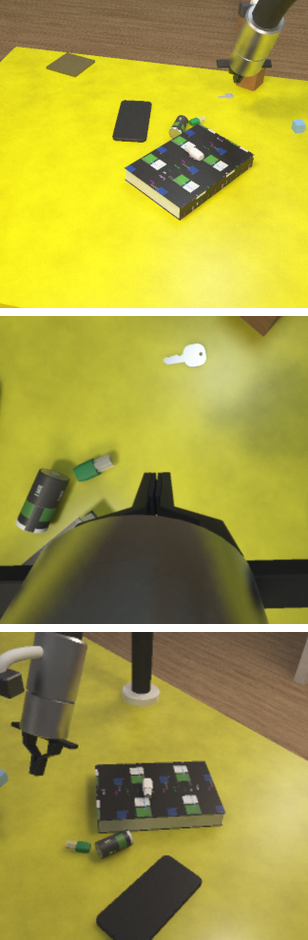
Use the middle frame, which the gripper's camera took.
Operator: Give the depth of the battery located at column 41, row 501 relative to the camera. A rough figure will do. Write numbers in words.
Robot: twenty-two centimetres
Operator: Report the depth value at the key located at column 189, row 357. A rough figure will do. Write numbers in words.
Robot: twenty-two centimetres
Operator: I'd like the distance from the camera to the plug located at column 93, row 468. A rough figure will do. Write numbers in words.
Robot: twenty-two centimetres
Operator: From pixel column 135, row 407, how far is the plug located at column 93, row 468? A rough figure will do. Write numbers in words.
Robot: seven centimetres
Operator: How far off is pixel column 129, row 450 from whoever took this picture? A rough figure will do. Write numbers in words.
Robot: twenty-three centimetres
